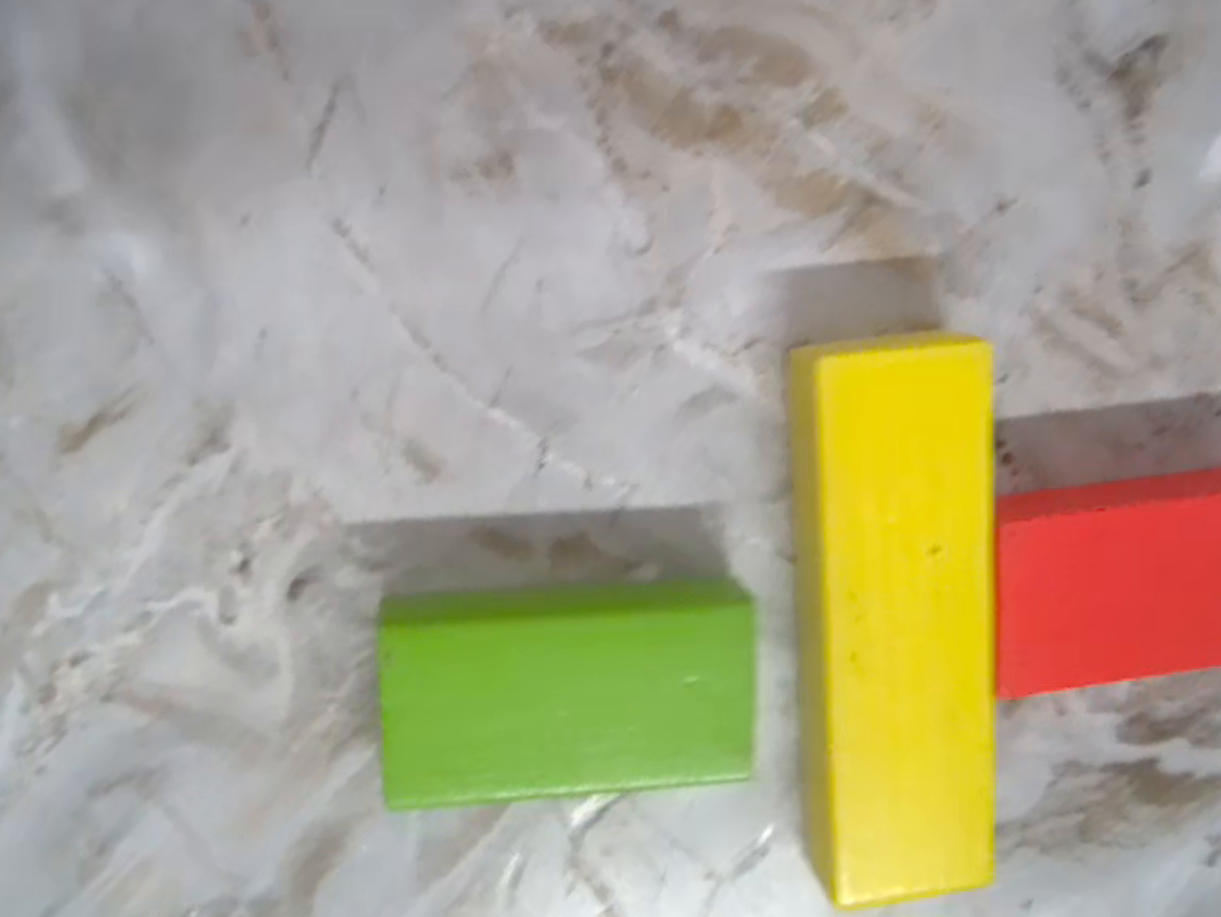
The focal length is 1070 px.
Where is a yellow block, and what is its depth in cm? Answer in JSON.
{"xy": [898, 448], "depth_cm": 16.9}
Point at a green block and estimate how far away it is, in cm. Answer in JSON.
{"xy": [579, 688], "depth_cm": 16.9}
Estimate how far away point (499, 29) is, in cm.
16.3
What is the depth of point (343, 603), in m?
0.176
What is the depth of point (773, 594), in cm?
18.6
